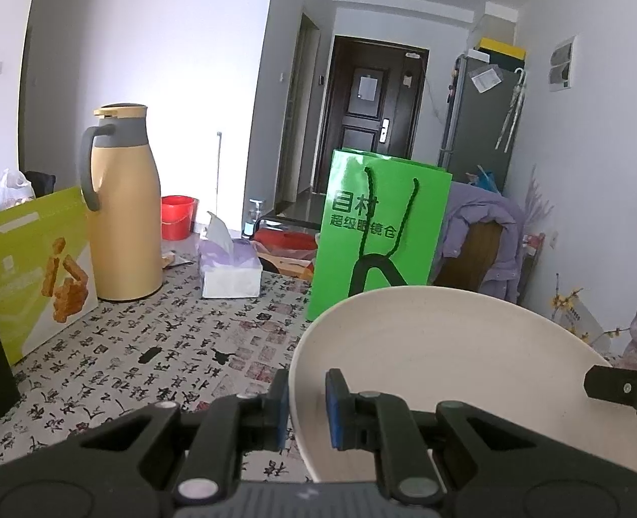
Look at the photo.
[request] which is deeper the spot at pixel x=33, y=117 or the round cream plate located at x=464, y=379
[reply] Checking the spot at pixel x=33, y=117 against the round cream plate located at x=464, y=379, the farther from the camera turns out to be the spot at pixel x=33, y=117.
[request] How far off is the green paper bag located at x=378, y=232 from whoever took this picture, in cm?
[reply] In this image, the depth of the green paper bag located at x=378, y=232 is roughly 57.4 cm.
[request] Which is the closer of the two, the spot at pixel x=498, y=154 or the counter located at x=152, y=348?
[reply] Between the spot at pixel x=498, y=154 and the counter located at x=152, y=348, the one more in the foreground is the counter located at x=152, y=348.
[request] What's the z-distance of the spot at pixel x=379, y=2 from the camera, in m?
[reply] In this image, the depth of the spot at pixel x=379, y=2 is roughly 3.942 m.
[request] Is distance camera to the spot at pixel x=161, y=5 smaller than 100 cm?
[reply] no
